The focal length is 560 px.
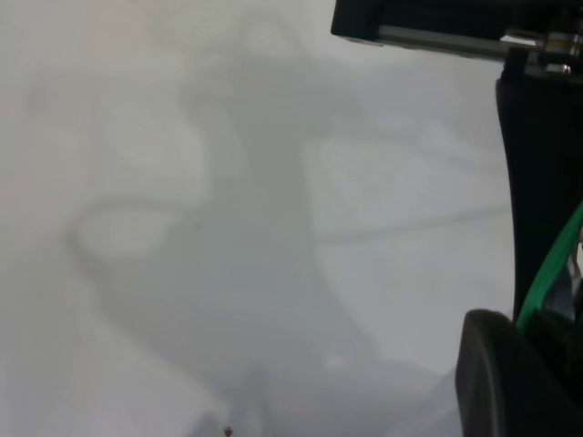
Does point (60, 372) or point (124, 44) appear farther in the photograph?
point (124, 44)

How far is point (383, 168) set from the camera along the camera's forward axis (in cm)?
38.6

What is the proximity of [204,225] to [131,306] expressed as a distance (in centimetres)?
6.1

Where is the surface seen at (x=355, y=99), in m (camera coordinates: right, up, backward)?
(0.042, 0.091, -0.404)

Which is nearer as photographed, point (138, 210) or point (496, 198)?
point (138, 210)

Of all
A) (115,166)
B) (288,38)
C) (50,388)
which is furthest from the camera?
(288,38)

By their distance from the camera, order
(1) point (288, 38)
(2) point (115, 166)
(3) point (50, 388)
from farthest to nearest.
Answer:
(1) point (288, 38) → (2) point (115, 166) → (3) point (50, 388)

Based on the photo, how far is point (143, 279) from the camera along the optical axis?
28.7 cm

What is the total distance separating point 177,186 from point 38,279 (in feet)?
0.29

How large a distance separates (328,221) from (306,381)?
100 mm

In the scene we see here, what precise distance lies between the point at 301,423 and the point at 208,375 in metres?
0.05

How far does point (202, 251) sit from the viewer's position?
305 millimetres

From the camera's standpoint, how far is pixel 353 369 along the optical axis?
1.009 ft

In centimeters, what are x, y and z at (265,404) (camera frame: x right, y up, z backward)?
(-1.6, -9.1, -28.3)

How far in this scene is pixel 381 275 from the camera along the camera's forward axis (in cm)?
34.3

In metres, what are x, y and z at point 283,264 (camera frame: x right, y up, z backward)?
(-0.008, -0.023, -0.321)

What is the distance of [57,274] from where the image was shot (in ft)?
0.89

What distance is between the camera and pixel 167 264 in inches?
11.59

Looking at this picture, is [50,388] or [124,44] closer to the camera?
[50,388]

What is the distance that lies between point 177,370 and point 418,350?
14.2cm

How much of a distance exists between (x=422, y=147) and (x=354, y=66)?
7.9cm

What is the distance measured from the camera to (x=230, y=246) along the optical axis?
0.31 m

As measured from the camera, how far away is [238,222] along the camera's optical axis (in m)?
0.32
